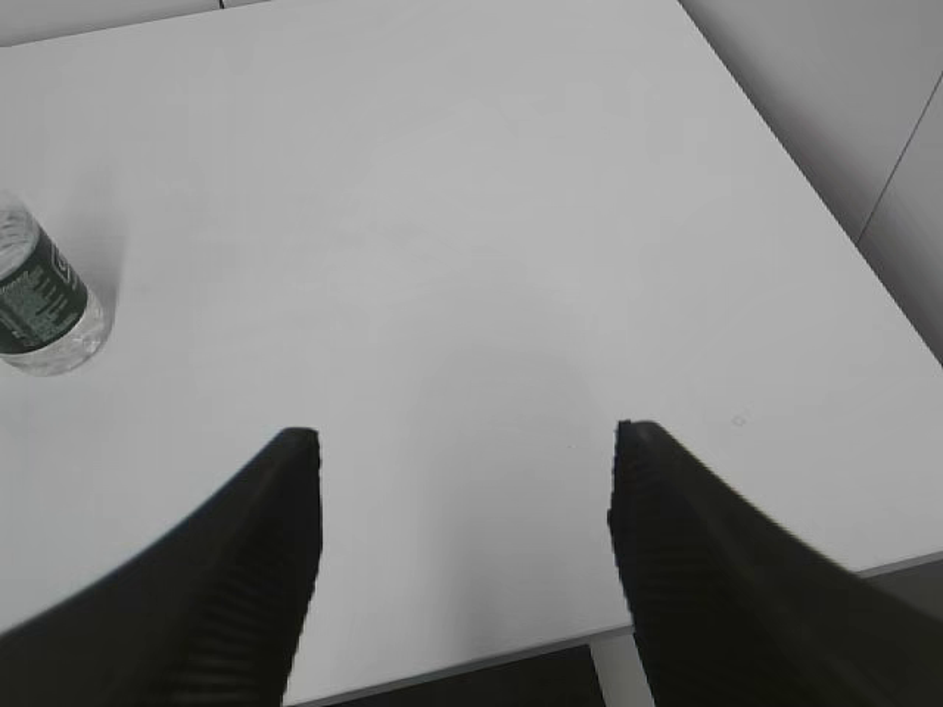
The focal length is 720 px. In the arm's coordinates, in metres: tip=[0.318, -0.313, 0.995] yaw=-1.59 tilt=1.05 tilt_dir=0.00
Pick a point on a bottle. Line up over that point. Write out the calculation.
Bottle: at (53, 320)
Spot straight below the gripper: (472, 698)
Offset right in the image ≈ -0.205 m
Offset up in the image ≈ 0.169 m
Image right, in the arm's axes = (cos(yaw), sin(yaw)) = (cos(-1.59), sin(-1.59)) = (-0.019, -1.000)
Image up, in the arm's axes = (-sin(yaw), cos(yaw)) = (1.000, -0.019)
Move = offset right × image right + offset up × image up = -0.205 × (-0.019, -1.000) + 0.169 × (1.000, -0.019) = (0.173, 0.202) m
Goal = tip + move = (0.318, -0.313) + (0.173, 0.202) = (0.491, -0.111) m
Length of the move = √(0.173² + 0.202²) = 0.266 m
Lined up to begin with (within 0.02 m)? 0.266 ≥ 0.02, so no
